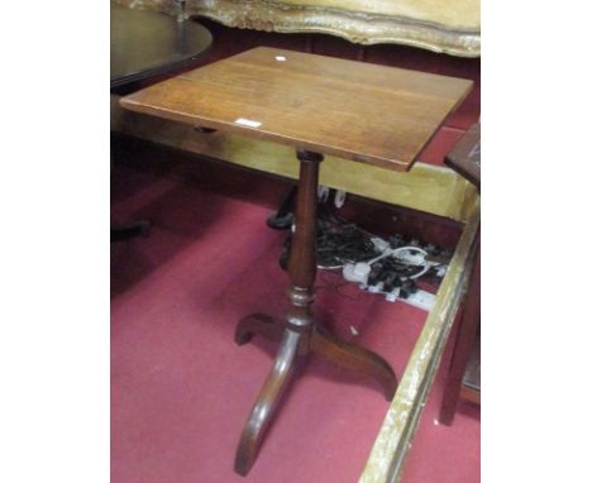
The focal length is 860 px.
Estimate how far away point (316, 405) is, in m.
1.756
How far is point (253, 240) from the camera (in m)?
2.303
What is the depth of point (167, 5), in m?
2.162
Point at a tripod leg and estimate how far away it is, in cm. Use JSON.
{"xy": [266, 403], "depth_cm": 165.4}
